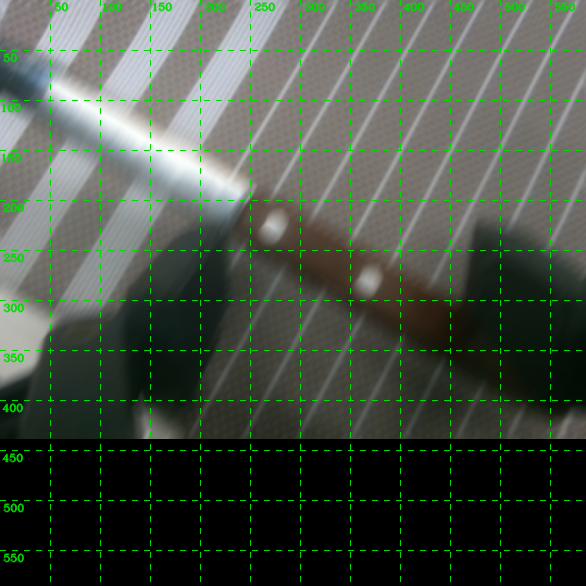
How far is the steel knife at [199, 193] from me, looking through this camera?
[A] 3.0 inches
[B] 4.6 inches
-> B
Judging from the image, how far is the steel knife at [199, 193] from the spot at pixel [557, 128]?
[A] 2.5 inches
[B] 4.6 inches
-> B
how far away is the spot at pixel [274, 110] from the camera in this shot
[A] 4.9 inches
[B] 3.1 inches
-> A
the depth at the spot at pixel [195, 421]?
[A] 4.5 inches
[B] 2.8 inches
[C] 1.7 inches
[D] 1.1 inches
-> A
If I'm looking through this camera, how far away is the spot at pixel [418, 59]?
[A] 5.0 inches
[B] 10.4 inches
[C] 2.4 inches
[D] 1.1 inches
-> A
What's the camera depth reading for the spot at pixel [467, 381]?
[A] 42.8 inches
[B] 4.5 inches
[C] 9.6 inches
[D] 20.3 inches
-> B
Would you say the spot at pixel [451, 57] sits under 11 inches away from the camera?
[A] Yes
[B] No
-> A
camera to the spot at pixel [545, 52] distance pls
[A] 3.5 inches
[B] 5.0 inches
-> B
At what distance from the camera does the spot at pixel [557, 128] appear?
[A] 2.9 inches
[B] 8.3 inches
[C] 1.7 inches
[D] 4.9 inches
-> D
